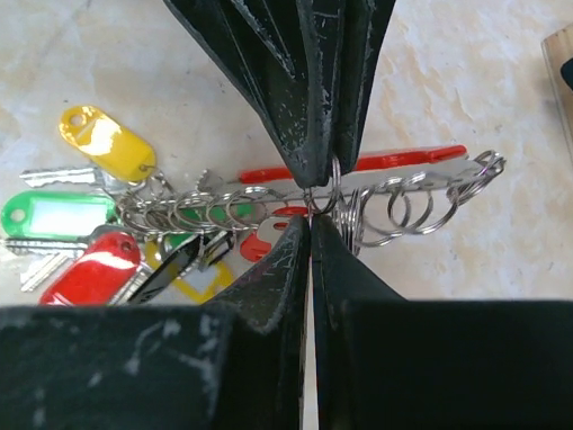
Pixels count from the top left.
[request] length the yellow tag near (108,143) please
Answer in meters. Roughly is fine. Number only.
[reply] 0.05
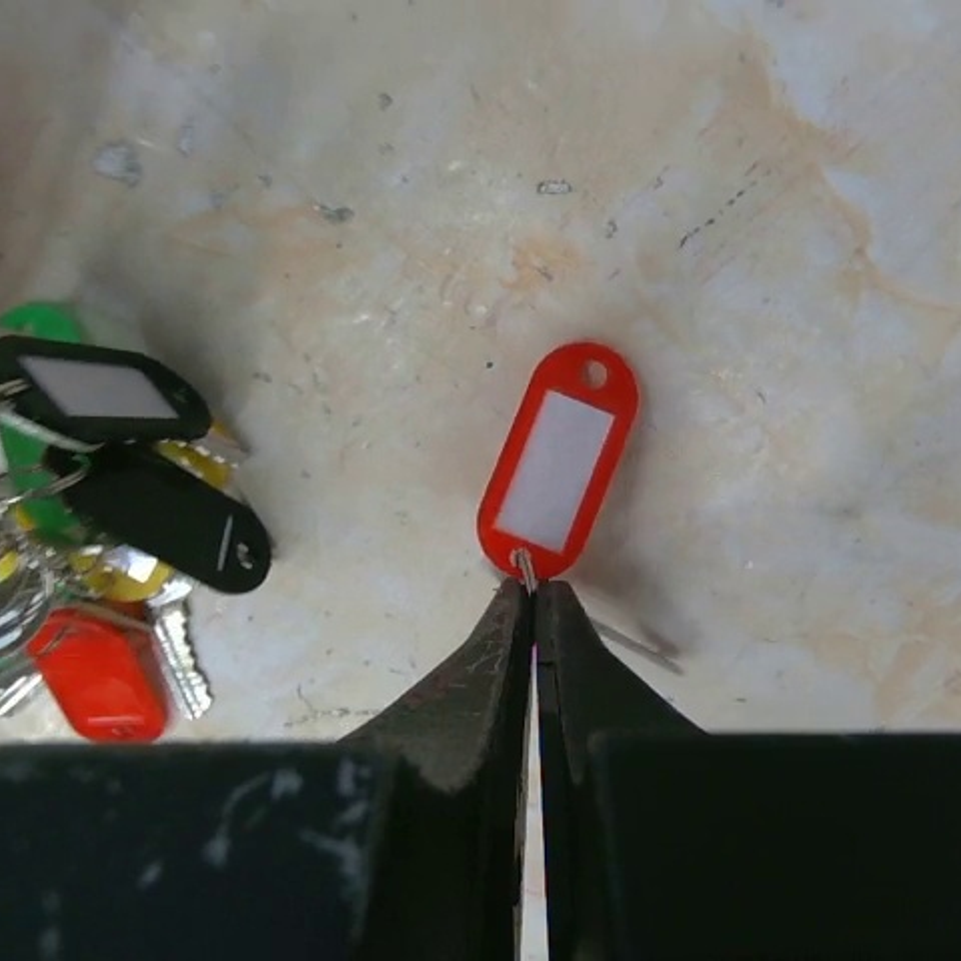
[request] length the black tag near (135,495) please
Answer in meters. Roughly is fine. Number only.
[reply] 0.05
